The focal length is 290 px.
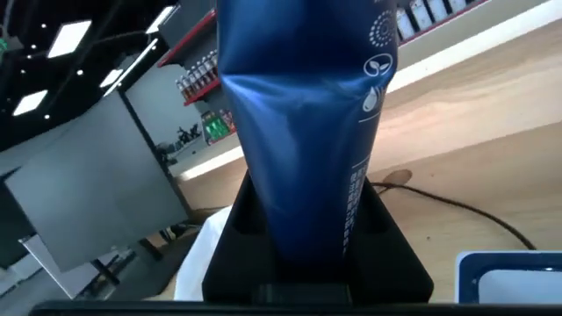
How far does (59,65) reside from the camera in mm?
4032

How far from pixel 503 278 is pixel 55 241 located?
2.969 ft

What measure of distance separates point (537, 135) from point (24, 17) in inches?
165.97

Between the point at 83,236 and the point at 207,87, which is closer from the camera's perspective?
the point at 83,236

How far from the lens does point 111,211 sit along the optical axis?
63.5 centimetres

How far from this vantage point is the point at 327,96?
5.0cm

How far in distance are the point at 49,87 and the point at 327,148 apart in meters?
5.568

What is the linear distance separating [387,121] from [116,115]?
0.490 meters

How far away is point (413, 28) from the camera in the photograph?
150.9cm

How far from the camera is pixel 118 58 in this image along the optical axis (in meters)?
4.760

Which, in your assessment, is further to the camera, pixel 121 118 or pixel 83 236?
pixel 83 236

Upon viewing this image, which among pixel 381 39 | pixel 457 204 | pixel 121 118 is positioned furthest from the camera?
pixel 121 118

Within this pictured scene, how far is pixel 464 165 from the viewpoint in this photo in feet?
1.322

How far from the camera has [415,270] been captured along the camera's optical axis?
0.229 feet

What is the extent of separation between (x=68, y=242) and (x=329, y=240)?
0.861 m

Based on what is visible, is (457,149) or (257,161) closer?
(257,161)

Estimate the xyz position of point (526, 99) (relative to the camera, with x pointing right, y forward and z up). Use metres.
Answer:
(0.319, 0.371, 0.075)

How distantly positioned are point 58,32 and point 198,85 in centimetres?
268.4

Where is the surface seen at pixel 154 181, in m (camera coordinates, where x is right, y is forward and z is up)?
(-0.251, 0.568, -0.048)

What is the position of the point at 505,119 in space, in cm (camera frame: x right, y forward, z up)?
(31.0, 39.3, 5.2)

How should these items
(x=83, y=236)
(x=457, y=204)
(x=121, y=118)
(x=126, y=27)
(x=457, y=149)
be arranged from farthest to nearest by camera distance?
(x=126, y=27)
(x=83, y=236)
(x=121, y=118)
(x=457, y=149)
(x=457, y=204)

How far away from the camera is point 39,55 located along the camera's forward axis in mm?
3631

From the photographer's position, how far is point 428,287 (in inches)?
2.61
